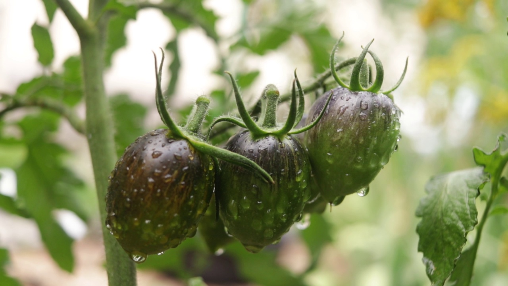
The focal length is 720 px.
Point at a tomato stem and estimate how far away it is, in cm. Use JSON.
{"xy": [270, 106], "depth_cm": 22.5}
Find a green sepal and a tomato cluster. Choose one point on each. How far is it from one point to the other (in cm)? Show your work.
Green sepal: pixel (162, 103), depth ≈ 20.5 cm
Tomato cluster: pixel (252, 166), depth ≈ 20.8 cm
Difference in the image plane ≈ 3.1 cm
Depth difference = 20.8 − 20.5 = 0.3 cm
Distance = √(difference in the image plane² + depth difference²) = √(3.1² + 0.3²) = 3.1 cm
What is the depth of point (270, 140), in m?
0.218
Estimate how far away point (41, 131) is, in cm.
37.0
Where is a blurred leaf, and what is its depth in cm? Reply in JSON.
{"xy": [47, 184], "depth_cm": 36.0}
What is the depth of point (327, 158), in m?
0.224
